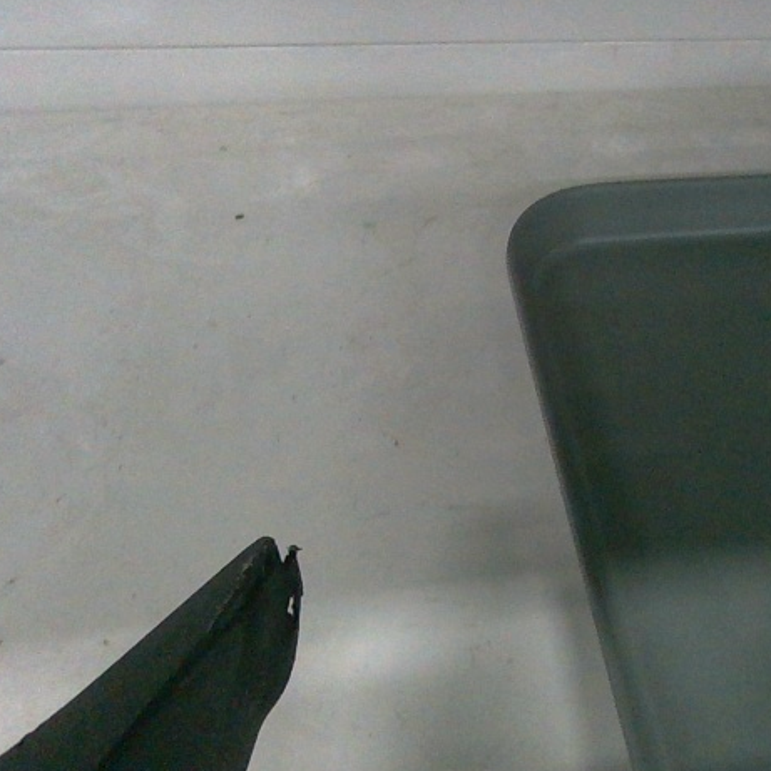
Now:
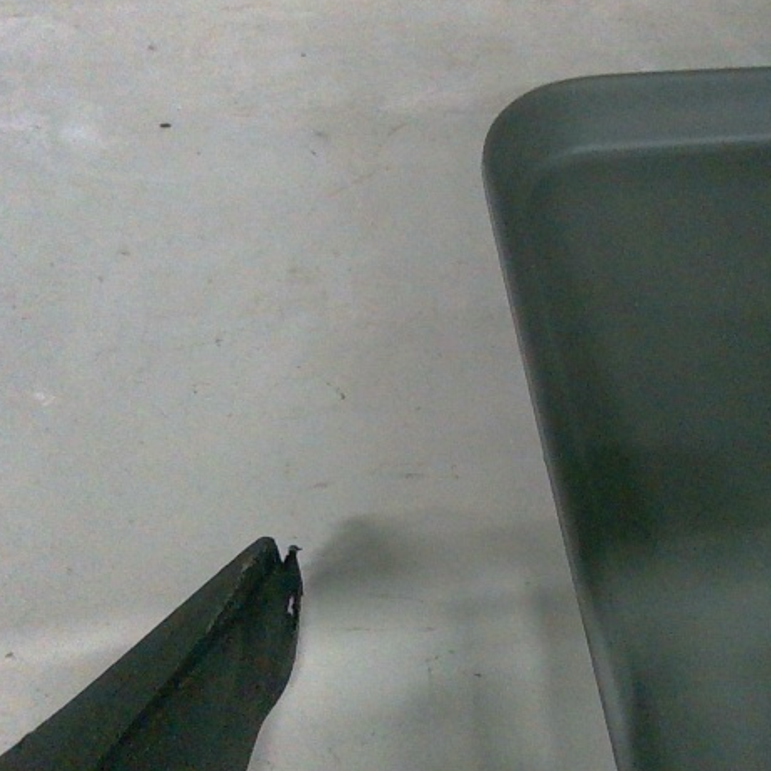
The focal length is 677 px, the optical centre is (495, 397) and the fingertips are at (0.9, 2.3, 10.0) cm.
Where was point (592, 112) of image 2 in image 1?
[596, 212]
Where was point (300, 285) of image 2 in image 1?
[357, 352]
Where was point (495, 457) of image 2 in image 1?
[521, 493]
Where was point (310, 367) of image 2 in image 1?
[369, 419]
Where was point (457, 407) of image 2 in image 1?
[489, 453]
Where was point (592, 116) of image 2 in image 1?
[596, 214]
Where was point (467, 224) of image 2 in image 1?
[494, 302]
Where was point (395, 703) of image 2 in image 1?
[443, 684]
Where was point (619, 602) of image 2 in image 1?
[621, 597]
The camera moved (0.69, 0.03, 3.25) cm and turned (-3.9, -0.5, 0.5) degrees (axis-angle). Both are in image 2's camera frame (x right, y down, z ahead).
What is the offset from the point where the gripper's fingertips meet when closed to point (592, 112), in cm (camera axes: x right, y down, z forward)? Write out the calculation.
Same point in image 1: (596, 212)
Lens distortion: small
Corrected for the turn = (596, 212) rotated by (3.9, 0.5, -0.5) degrees = (602, 160)
Parallax in y = 160 - 112 = 48 px
Pixels from centre = 160 - 397 = -237 px
Depth = (focal length × move down - pixels from centre × move ahead) / parallax = (677 × 0.03 - (-237) × 3.25) / 48 = (20.31 - (-770.25)) / 48 = 790.56 / 48 = 16.5 cm
Right of the camera = (x - centre x) × depth / focal length = (592 - 495) × 16.5 / 677 = 2.4 cm
Down from the camera = (y - centre y) × depth / focal length = (112 - 397) × 16.5 / 677 = -6.9 cm
Offset = (right, down, depth) - fingertips = (2.4, -6.9, 16.5) - (0.9, 2.3, 10.0) = (1.5, -9.2, 6.5) cm
Between the fingers? no
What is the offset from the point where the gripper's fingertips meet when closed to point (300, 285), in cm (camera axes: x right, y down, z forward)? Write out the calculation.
Same point in image 1: (357, 352)
Lens distortion: small
Corrected for the turn = (357, 352) rotated by (3.9, 0.5, -0.5) degrees = (362, 307)
Parallax in x = 362 - 300 = 62 px
Pixels from centre = 362 - 495 = -133 px
Depth = (focal length × move right - pixels from centre × move ahead) / parallax = (677 × 0.69 - (-133) × 3.25) / 62 = (467.13 - (-432.25)) / 62 = 899.38 / 62 = 14.5 cm
Right of the camera = (x - centre x) × depth / focal length = (300 - 495) × 14.5 / 677 = -4.2 cm
Down from the camera = (y - centre y) × depth / focal length = (285 - 397) × 14.5 / 677 = -2.4 cm
Offset = (right, down, depth) - fingertips = (-4.2, -2.4, 14.5) - (0.9, 2.3, 10.0) = (-5.1, -4.7, 4.5) cm
Between the fingers? no
